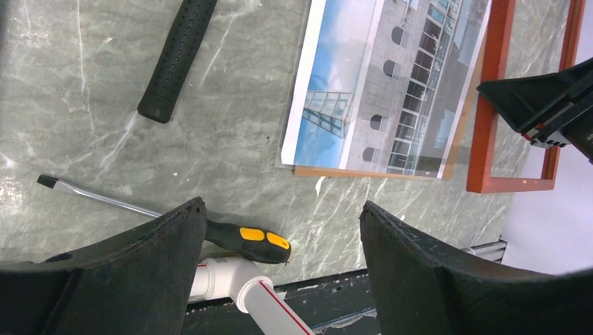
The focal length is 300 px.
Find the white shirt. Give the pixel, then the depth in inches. Not in view.
Let me check the distance from the screwdriver at [245, 241] to pixel [215, 157]. (in inches) Approximately 2.9 in.
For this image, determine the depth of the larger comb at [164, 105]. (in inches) Not in the image.
Quick check: how far is pixel [222, 37] from pixel [188, 116] (inches)? Approximately 2.5 in.
